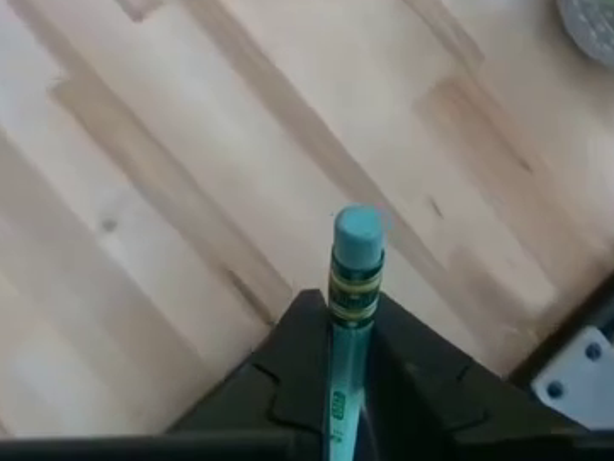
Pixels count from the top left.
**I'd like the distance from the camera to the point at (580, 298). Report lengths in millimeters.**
Looks like 323 millimeters.

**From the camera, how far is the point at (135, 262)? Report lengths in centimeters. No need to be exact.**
Roughly 28 centimeters from the viewpoint.

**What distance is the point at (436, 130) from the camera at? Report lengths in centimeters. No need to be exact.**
Close to 31 centimeters.

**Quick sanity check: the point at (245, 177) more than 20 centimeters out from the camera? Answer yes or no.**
yes

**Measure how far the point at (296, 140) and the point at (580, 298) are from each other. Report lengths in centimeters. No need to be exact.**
Approximately 19 centimeters.

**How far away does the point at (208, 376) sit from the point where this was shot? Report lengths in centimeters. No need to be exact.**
It's 29 centimeters away.

